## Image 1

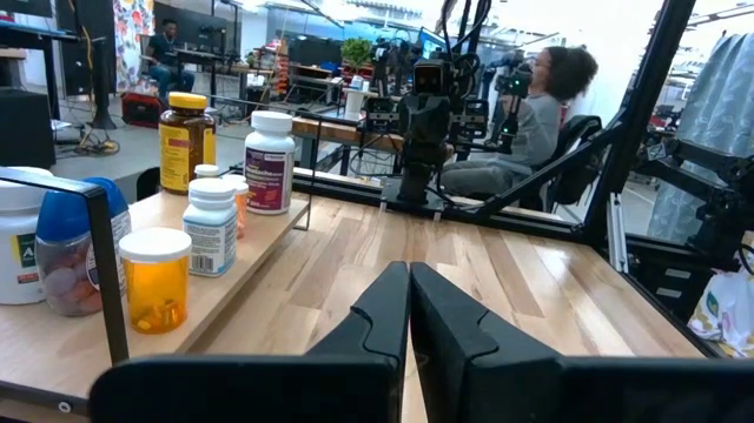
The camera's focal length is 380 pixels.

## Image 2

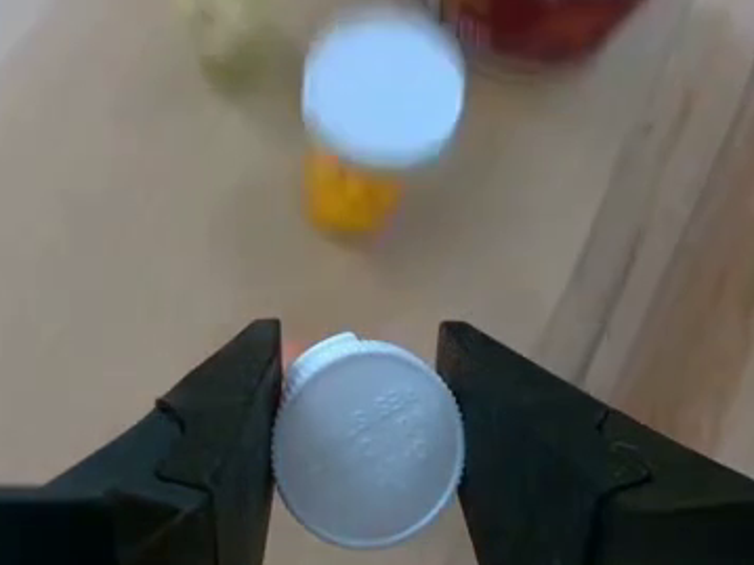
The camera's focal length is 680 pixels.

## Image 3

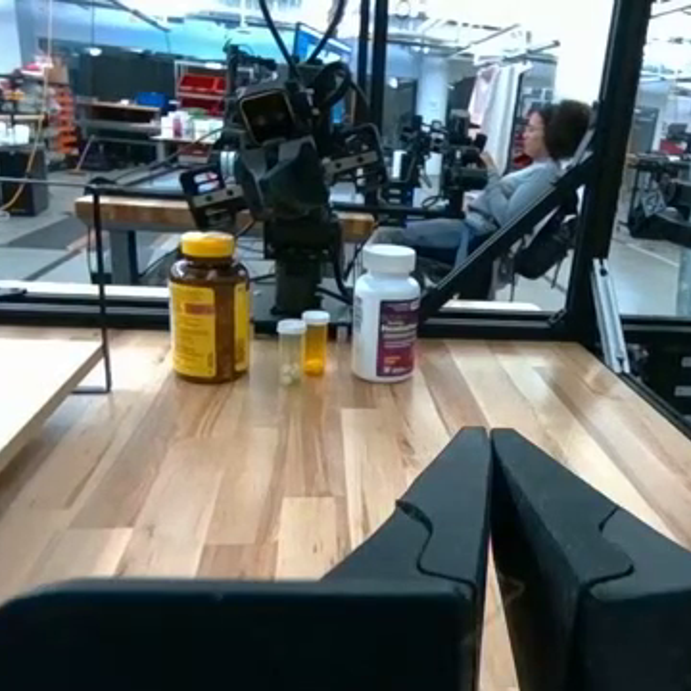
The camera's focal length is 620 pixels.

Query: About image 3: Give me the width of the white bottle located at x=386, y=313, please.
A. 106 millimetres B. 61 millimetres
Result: B. 61 millimetres
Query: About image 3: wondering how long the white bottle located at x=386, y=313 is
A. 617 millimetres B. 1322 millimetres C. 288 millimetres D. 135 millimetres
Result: D. 135 millimetres
